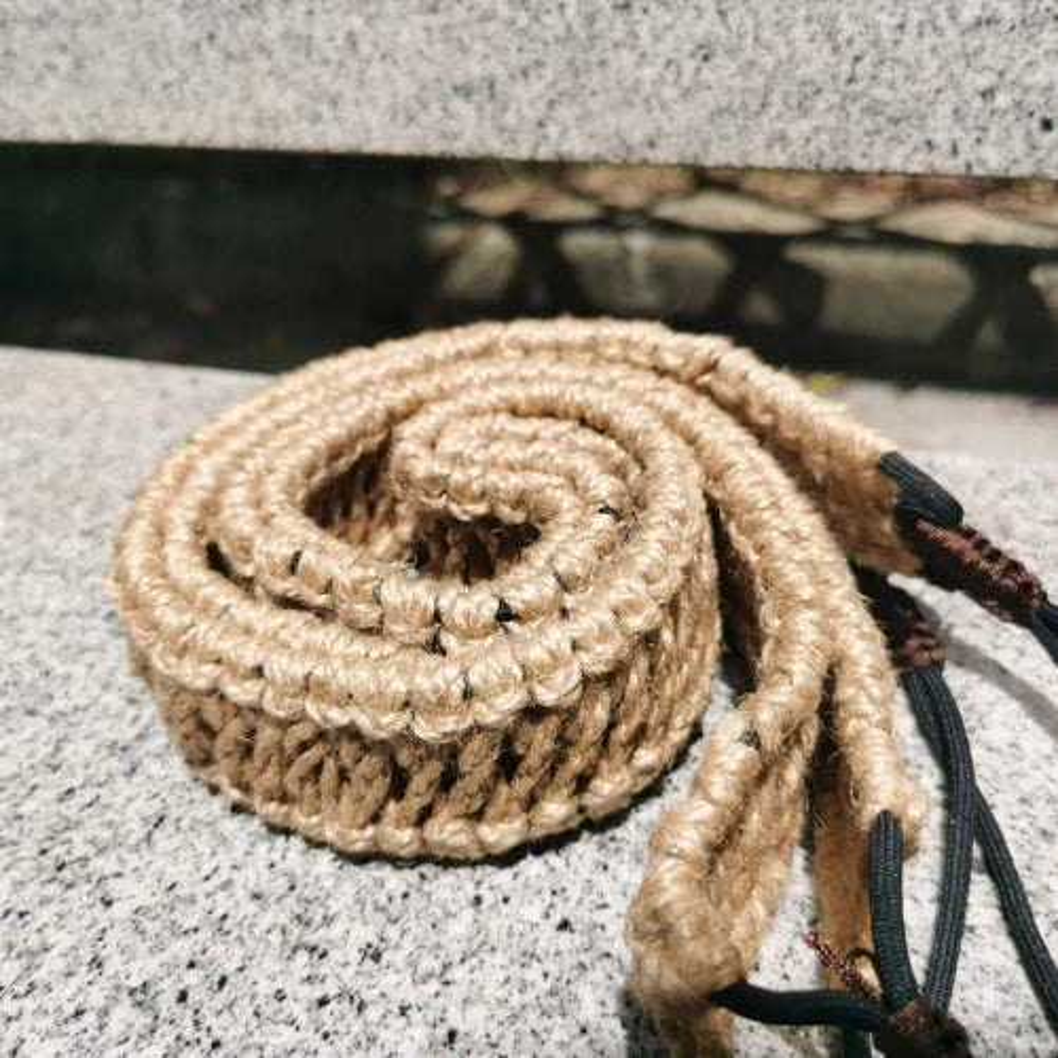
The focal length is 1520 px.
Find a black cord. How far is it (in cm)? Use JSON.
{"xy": [959, 822], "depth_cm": 22.7}
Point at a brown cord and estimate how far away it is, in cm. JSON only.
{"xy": [978, 570], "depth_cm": 24.3}
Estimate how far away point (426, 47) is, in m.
0.303
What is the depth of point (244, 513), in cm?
25.1
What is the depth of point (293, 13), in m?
0.306
